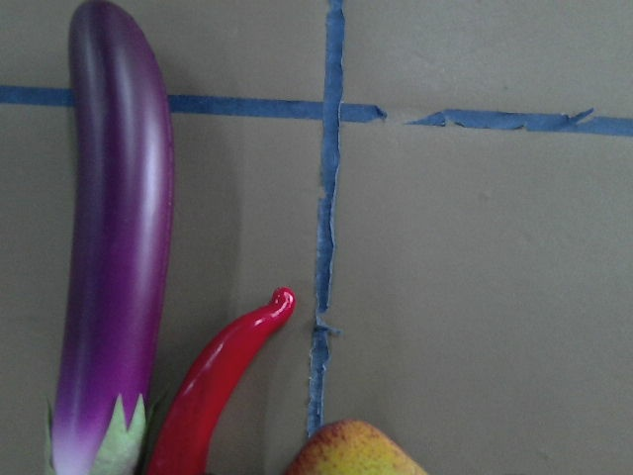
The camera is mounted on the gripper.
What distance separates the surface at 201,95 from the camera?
24.4 cm, roughly.

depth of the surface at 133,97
20.5 cm.

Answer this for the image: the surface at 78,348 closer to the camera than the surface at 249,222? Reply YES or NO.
YES

